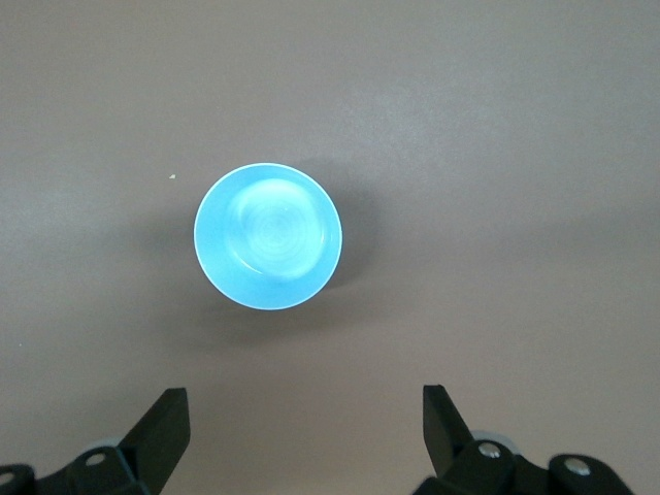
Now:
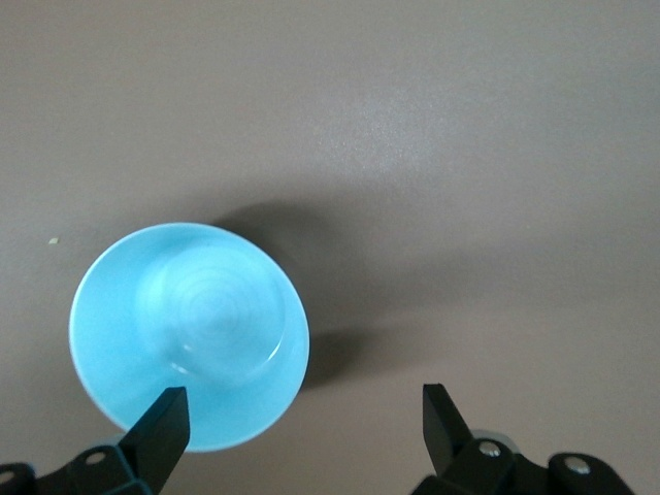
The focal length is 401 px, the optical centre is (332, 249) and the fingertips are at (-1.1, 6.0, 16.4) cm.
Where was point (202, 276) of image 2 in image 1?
[271, 205]
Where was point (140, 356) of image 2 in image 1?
[226, 253]
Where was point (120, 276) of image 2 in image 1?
[222, 197]
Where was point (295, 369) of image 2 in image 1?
[322, 275]
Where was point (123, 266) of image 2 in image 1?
[225, 192]
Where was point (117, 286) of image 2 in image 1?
[219, 203]
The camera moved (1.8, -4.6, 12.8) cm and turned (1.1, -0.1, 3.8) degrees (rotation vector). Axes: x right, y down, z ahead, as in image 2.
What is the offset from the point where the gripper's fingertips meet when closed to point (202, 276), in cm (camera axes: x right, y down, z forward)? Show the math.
Match in image 1: (271, 205)
Lens distortion: small
With the camera's turn undone = (271, 205) rotated by (-1.1, 0.1, -3.8) degrees = (269, 217)
Disparity in x = 269 - 202 = 67 px
Pixels from centre = 269 - 332 = -63 px
Depth = (focal length * move right - pixels from centre * move ahead) / disparity = (401 * 1.8 - (-63) * 12.8) / 67 = (721.8 - (-806.4)) / 67 = 1528.2 / 67 = 22.8 cm
Right of the camera = (x - centre x) * depth / focal length = (202 - 332) * 22.8 / 401 = -7.4 cm
Down from the camera = (y - centre y) * depth / focal length = (276 - 249) * 22.8 / 401 = 1.5 cm
Offset = (right, down, depth) - fingertips = (-7.4, 1.5, 22.8) - (-1.1, 6.0, 16.4) = (-6.3, -4.5, 6.4) cm
Between the fingers? no
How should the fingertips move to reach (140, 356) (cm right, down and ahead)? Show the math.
Match in image 1: (226, 253)
Lens distortion: small
With the camera's turn undone = (226, 253) rotated by (-1.1, 0.1, -3.8) degrees = (227, 268)
Disparity in y = 268 - 356 = -88 px
Pixels from centre = 268 - 249 = 19 px
Depth = (focal length * move down - pixels from centre * move ahead) / disparity = (401 * (-4.6) - 19 * 12.8) / (-88) = (-1844.6 - 243.2) / (-88) = -2087.8 / (-88) = 23.7 cm
Right of the camera = (x - centre x) * depth / focal length = (140 - 332) * 23.7 / 401 = -11.3 cm
Down from the camera = (y - centre y) * depth / focal length = (356 - 249) * 23.7 / 401 = 6.3 cm
Offset = (right, down, depth) - fingertips = (-11.3, 6.3, 23.7) - (-1.1, 6.0, 16.4) = (-10.2, 0.3, 7.3) cm
Between the fingers? no
